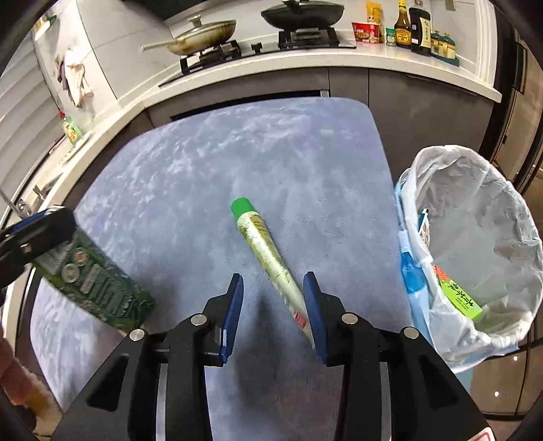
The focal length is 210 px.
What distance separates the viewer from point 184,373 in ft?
0.166

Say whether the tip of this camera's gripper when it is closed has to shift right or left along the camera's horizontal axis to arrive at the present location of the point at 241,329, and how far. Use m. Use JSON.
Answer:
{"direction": "left", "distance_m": 0.025}

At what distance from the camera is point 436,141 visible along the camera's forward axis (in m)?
0.536

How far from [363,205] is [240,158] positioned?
0.172 metres

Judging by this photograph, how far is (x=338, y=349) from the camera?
0.064 meters

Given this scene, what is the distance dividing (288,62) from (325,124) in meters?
0.353

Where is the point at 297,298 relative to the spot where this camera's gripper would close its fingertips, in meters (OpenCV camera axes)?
(0.016, 0.011, 0.009)

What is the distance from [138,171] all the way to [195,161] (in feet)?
0.508

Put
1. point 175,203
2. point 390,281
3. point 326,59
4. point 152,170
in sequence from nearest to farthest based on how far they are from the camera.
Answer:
point 390,281 → point 175,203 → point 152,170 → point 326,59

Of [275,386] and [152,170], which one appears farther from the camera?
[152,170]

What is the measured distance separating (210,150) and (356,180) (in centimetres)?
22.4

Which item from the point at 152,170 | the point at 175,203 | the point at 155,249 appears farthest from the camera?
the point at 152,170

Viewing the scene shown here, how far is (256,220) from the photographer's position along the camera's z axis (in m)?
0.177

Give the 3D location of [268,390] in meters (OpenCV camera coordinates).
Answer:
(-0.003, 0.114, 0.116)

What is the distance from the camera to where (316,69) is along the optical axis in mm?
467

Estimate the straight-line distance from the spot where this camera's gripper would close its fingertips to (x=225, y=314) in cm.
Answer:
5.1

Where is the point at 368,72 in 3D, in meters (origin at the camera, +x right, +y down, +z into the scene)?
(0.274, -0.447, 0.432)

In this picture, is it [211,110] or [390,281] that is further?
[211,110]

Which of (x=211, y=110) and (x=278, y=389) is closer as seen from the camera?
(x=278, y=389)

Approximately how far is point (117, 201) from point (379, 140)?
1.446ft

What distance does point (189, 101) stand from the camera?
61.0 cm

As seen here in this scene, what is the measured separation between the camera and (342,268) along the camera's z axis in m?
0.159

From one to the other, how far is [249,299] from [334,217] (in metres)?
0.103

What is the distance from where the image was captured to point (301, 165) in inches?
9.38

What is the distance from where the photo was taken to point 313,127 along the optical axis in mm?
286

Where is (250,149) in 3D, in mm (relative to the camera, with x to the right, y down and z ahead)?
(-30, -110, 281)

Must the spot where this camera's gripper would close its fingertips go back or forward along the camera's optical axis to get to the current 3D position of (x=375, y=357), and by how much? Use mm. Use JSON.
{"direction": "back", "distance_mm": 75}
